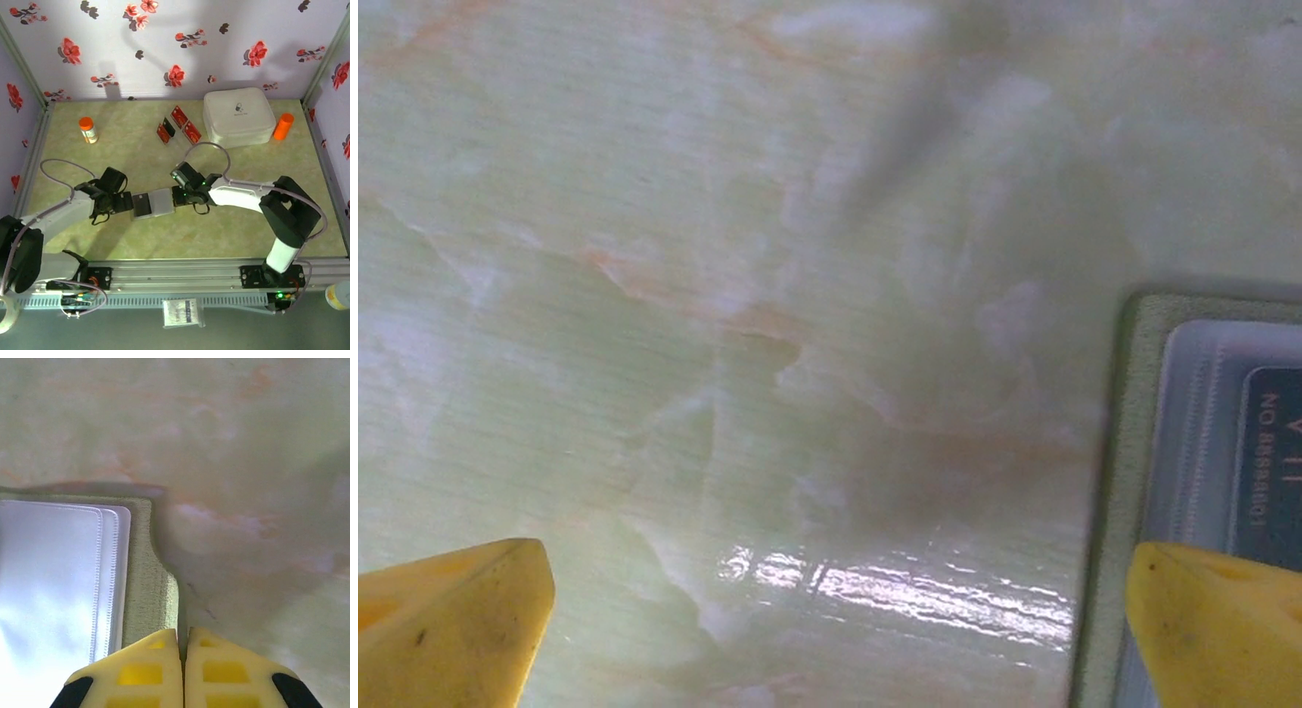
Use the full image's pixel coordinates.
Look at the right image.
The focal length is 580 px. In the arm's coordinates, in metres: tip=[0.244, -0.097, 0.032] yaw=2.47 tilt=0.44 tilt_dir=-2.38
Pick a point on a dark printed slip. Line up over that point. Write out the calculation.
Dark printed slip: at (1276, 459)
Going straight down, the gripper lands at: (830, 493)
Error right in the image ≈ 0.091 m
Error up in the image ≈ 0.007 m
Image right, in the arm's axes = (cos(yaw), sin(yaw)) = (cos(2.47), sin(2.47)) = (-0.783, 0.622)
Image up, in the arm's axes = (-sin(yaw), cos(yaw)) = (-0.622, -0.783)
Move = error right × image right + error up × image up = 0.091 × (-0.783, 0.622) + 0.007 × (-0.622, -0.783) = (-0.076, 0.051) m
Target = tip + move = (0.244, -0.097) + (-0.076, 0.051) = (0.168, -0.046) m
Length of the move = √((-0.076)² + 0.051²) = 0.092 m
Lined up before moving (within 0.02 m)? 0.092 ≥ 0.02, so no
